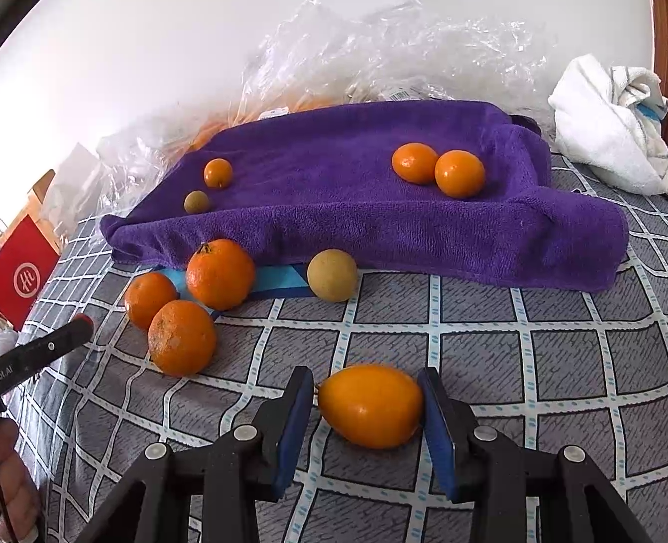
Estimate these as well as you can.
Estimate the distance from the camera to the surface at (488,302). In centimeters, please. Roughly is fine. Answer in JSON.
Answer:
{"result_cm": 14}
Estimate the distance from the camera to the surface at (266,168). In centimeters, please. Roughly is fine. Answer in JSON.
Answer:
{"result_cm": 30}
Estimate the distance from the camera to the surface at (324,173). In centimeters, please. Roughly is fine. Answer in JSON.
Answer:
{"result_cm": 26}
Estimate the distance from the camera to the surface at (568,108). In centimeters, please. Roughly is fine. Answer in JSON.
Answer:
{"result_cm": 20}
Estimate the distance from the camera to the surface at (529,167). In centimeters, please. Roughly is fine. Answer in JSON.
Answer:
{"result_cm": 15}
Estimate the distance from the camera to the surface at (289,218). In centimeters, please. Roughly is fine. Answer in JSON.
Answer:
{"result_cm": 17}
